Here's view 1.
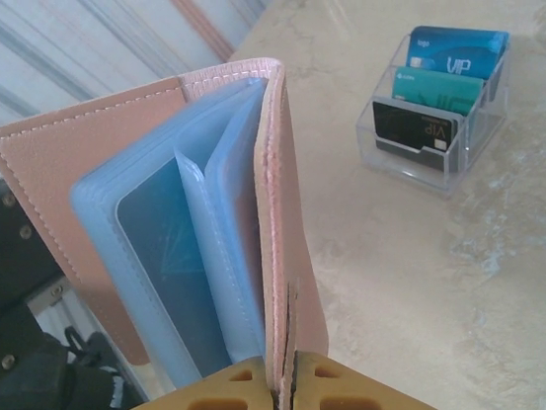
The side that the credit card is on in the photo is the right.
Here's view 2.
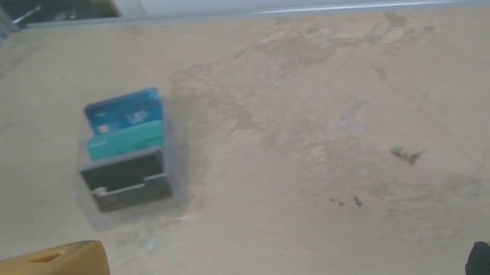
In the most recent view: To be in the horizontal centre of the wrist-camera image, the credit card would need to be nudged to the right.
